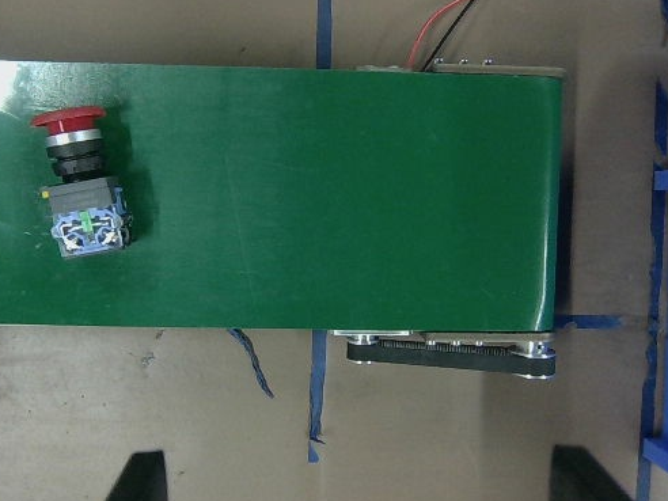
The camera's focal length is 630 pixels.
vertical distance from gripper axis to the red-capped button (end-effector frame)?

10.0 cm up

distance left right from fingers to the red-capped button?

14.0 cm left

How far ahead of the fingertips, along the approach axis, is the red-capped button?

about 19.2 cm

